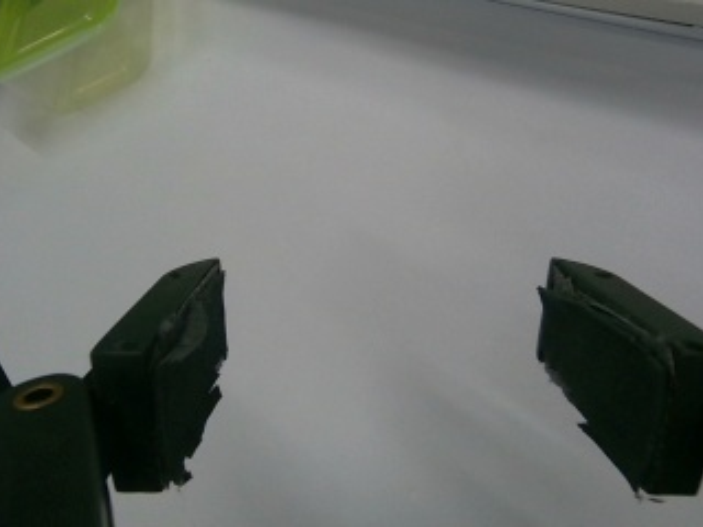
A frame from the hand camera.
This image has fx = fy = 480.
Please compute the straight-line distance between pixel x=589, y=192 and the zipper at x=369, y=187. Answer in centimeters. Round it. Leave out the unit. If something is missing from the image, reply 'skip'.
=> skip
